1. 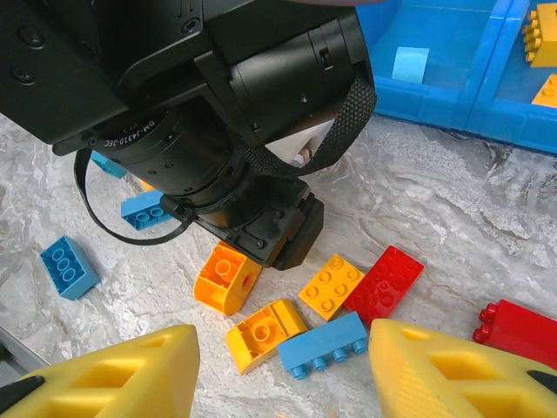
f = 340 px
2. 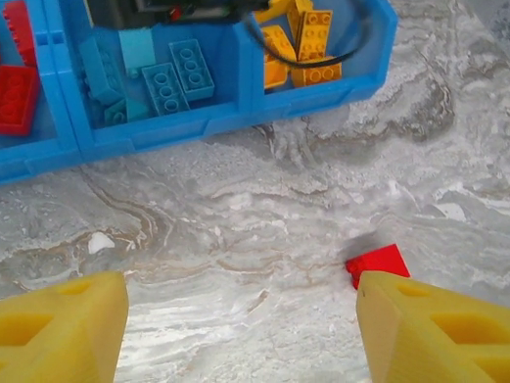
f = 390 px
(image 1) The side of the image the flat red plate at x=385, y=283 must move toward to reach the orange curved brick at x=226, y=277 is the left.
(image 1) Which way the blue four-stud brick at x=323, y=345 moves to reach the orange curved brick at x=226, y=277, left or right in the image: left.
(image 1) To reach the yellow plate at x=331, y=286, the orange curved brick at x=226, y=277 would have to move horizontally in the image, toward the right.
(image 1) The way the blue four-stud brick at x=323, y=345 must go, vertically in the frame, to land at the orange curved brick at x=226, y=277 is up.
